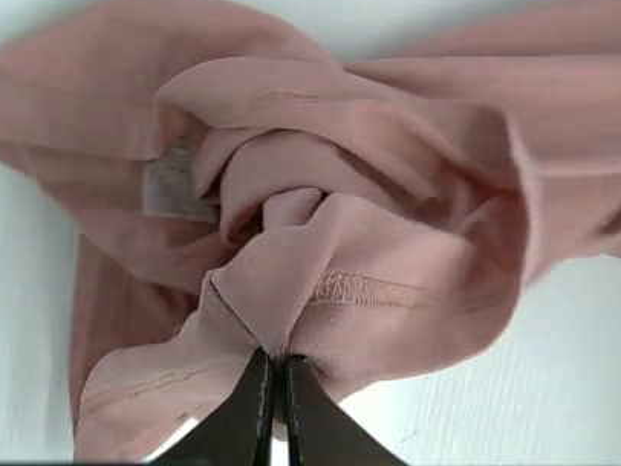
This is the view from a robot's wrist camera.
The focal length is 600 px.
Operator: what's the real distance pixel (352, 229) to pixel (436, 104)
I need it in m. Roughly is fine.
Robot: 0.12 meters
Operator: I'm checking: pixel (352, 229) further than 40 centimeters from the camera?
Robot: no
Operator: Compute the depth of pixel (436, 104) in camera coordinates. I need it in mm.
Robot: 261 millimeters
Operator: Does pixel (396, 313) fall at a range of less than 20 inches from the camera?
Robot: yes
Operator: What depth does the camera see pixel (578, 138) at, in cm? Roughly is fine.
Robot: 30 centimeters
